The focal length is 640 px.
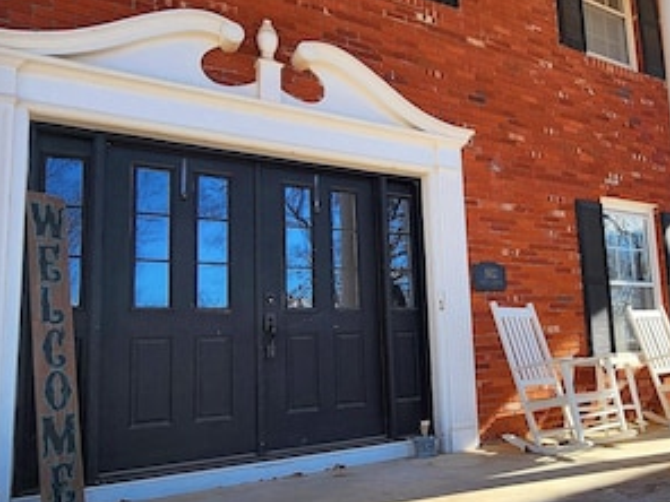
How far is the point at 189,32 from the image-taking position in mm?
3892

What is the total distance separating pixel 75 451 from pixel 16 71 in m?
1.83

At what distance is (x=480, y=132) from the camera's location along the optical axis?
4727mm

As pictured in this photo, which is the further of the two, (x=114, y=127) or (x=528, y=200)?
(x=528, y=200)

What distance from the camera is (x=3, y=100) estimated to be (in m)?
3.47

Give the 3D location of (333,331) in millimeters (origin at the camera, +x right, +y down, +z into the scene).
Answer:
(20, 506, 4087)

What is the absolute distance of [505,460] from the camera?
358 cm

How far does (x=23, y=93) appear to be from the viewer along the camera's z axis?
352 cm

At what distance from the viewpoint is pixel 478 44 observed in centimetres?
490

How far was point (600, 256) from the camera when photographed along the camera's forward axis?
500 cm

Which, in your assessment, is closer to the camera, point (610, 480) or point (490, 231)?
point (610, 480)

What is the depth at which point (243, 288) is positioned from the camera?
388 centimetres

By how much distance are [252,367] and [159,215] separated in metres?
0.98

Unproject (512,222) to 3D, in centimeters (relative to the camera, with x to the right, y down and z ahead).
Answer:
(135, -21, 469)

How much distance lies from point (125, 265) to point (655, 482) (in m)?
2.88

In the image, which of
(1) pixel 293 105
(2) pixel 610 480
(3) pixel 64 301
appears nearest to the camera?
(2) pixel 610 480

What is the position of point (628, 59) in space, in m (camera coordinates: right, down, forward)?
(2.81, -1.85, 5.79)

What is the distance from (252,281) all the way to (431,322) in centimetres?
119

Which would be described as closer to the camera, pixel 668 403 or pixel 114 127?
pixel 114 127

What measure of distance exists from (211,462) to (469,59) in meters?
3.31

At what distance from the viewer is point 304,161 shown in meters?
4.15

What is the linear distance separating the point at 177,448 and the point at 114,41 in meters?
2.16

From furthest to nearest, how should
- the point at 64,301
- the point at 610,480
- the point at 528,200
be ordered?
the point at 528,200 → the point at 64,301 → the point at 610,480
